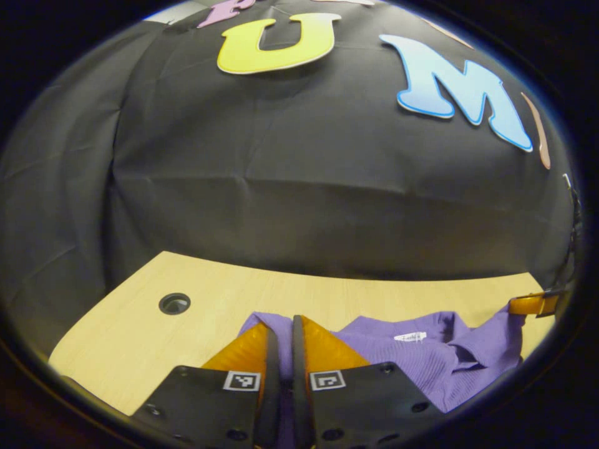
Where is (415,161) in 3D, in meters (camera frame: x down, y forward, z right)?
(-0.146, 0.337, 0.236)

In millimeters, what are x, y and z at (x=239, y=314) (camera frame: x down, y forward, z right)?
(166, 283, -95)

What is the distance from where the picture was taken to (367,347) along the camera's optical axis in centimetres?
20.6

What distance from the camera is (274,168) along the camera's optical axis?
15.95 inches

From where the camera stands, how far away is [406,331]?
0.24 meters

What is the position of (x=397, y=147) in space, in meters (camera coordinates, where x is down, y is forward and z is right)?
(-0.176, 0.341, 0.201)

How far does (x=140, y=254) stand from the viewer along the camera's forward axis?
2.128 feet

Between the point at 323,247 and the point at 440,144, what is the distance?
0.37 metres

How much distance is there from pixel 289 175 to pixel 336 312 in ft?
1.02

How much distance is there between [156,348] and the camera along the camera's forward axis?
177 millimetres

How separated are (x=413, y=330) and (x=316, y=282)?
0.22m

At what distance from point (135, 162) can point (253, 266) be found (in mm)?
587

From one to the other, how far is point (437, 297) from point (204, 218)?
605mm

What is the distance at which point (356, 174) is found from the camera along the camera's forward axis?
1.210ft

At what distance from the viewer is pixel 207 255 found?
530 millimetres

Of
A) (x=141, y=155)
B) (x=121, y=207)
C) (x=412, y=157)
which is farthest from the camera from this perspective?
(x=121, y=207)

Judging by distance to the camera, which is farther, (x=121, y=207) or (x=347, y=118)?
(x=121, y=207)

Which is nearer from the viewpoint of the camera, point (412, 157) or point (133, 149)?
point (412, 157)

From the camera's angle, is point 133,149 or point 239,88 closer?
point 239,88

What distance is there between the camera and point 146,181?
49.9 centimetres

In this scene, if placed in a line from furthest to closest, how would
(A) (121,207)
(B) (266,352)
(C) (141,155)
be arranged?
(A) (121,207)
(C) (141,155)
(B) (266,352)

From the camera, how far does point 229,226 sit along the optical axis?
0.48 m

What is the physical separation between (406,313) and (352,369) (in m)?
0.30
